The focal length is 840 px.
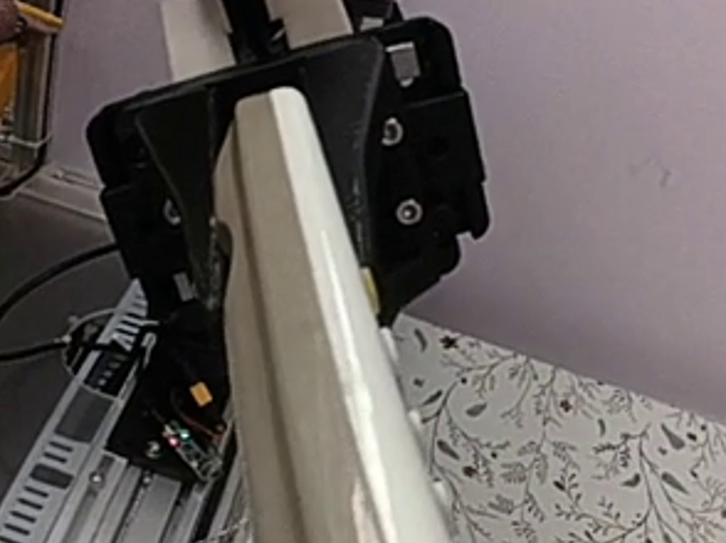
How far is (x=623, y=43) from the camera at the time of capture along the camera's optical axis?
0.668m

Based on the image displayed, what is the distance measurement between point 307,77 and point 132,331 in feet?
1.723

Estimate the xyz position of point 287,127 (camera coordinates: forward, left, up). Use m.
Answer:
(0.143, 0.013, 0.025)

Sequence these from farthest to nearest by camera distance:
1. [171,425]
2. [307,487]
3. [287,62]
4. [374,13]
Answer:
1. [171,425]
2. [374,13]
3. [287,62]
4. [307,487]

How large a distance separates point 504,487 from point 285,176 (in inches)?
22.55

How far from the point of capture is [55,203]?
2.578 feet

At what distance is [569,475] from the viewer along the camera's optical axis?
68.2cm

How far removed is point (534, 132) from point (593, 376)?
28.8 cm

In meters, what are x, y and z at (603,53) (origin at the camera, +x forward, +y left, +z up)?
(0.676, -0.200, 0.187)

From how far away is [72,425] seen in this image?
0.587 meters

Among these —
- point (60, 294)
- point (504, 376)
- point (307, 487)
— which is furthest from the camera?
point (504, 376)

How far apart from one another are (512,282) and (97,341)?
399 millimetres

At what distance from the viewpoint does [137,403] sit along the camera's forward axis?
61.3 cm

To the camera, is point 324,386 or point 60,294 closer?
point 324,386

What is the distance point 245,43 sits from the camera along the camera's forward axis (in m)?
0.216

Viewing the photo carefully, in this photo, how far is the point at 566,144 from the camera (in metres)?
0.730

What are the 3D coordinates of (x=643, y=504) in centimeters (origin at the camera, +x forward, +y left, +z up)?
(67.5, -23.8, -20.0)

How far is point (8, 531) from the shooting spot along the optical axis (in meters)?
0.501

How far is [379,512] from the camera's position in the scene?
7.7cm

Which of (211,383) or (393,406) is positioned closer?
(393,406)

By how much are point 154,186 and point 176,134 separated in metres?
0.035

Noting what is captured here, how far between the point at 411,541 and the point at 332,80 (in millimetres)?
133
